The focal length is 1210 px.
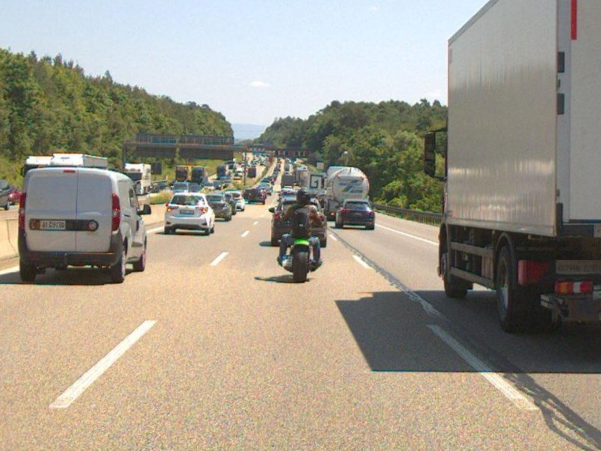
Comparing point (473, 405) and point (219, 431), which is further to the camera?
point (473, 405)

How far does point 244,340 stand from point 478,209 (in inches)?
182

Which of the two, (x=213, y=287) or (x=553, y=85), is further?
(x=213, y=287)

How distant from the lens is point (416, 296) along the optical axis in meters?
19.2

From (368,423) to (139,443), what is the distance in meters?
1.62

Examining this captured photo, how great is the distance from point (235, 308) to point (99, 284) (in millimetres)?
4419

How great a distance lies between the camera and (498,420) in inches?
332

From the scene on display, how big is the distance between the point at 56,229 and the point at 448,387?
36.6ft

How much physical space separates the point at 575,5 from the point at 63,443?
19.9 ft

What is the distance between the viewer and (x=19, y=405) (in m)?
8.81

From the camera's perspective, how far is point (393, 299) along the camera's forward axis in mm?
18249

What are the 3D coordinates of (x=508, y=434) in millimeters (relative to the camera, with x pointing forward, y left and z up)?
(7754, -1335, -1285)

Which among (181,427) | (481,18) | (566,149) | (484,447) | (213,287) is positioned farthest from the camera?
(213,287)

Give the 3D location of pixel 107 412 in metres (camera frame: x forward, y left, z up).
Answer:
(8.59, 1.36, -1.26)

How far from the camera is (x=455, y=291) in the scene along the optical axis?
1905 cm

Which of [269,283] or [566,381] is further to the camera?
[269,283]

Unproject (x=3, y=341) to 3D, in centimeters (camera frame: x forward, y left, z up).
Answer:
(1236, 302, -113)

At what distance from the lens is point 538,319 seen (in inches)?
532

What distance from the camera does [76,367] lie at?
10695 millimetres

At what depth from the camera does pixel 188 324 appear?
14.3 metres

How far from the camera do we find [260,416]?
838 cm

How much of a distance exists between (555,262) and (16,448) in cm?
722

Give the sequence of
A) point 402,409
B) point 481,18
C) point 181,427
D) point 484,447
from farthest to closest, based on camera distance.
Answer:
point 481,18 > point 402,409 > point 181,427 > point 484,447
